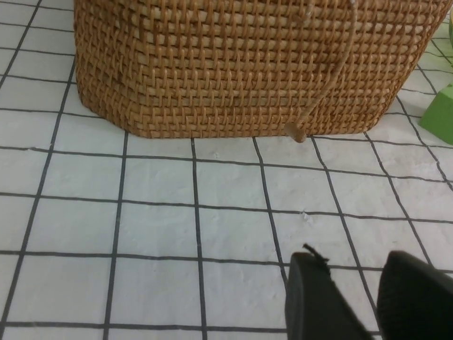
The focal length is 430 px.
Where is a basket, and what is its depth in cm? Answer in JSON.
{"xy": [199, 69], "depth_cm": 27.6}
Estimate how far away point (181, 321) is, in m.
0.219
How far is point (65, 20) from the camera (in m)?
0.409
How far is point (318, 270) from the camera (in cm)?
10.0
